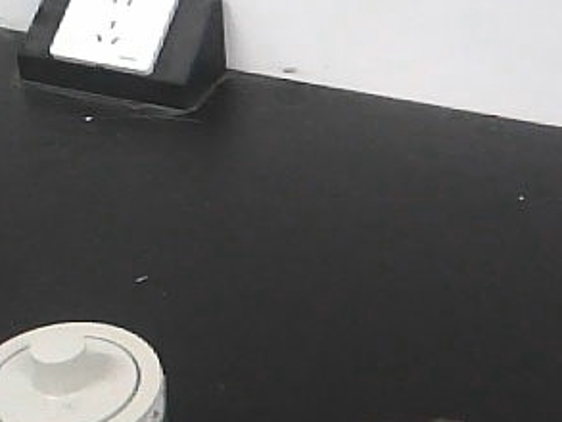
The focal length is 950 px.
Depth of pixel 83,104 from the viewer (m)?

About 0.801 metres.

Depth of pixel 123,257 from the viewer (m)?

About 0.627 metres.

Depth of pixel 125,353 from the viewer (m)?

About 0.427 metres.

